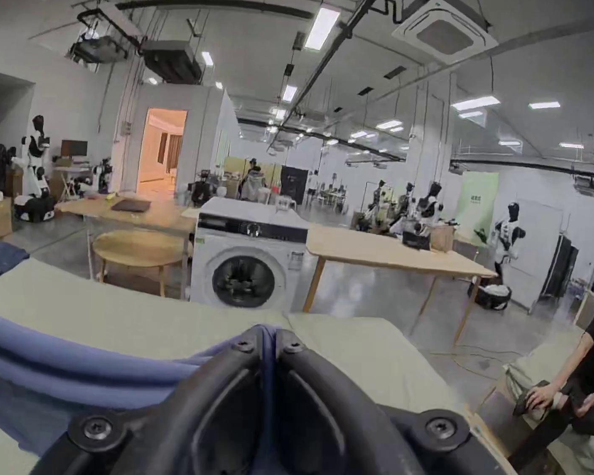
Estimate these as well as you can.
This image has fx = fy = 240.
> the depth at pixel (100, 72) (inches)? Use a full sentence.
The camera is separated from pixel (100, 72) by 137.7 inches.
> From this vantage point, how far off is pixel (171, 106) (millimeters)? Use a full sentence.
The camera sees pixel (171, 106) at a depth of 4889 millimeters.
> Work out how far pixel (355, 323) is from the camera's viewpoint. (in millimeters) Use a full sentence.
From the viewpoint of this photo, pixel (355, 323) is 924 millimeters away.
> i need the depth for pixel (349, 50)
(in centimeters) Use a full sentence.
The distance from the camera to pixel (349, 50) is 541.5 centimeters.
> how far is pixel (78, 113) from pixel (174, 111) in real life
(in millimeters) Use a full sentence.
The direct distance between pixel (174, 111) and pixel (78, 113) works out to 2453 millimeters.
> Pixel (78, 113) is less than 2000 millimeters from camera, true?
nope
